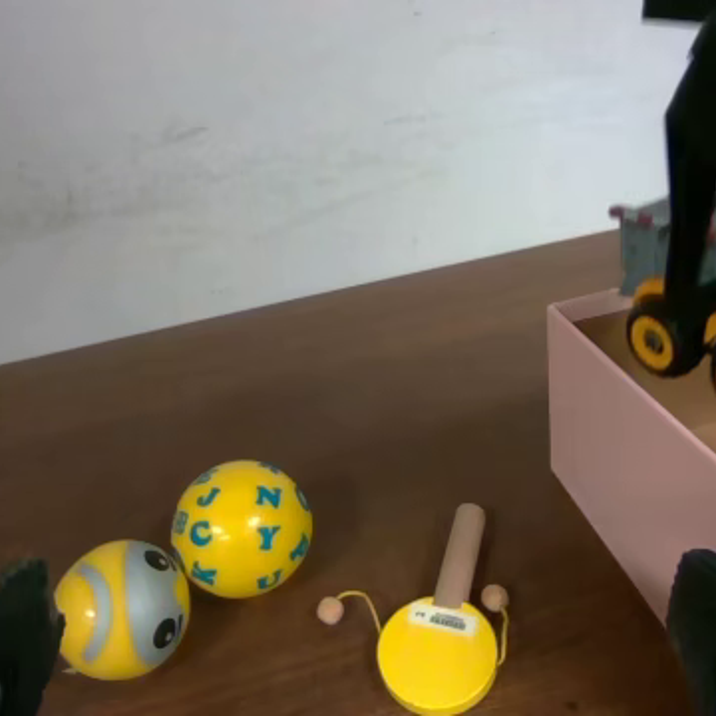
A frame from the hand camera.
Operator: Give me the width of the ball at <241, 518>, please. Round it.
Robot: 6cm
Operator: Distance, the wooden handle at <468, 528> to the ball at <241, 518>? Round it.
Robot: 11cm
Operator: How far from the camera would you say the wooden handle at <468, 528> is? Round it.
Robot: 31cm
